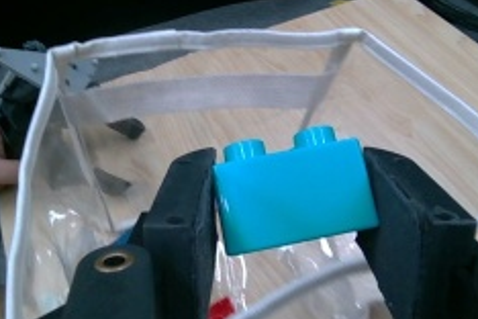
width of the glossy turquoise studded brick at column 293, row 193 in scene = 1.9 centimeters.
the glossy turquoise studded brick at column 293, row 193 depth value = 9.1 centimeters.
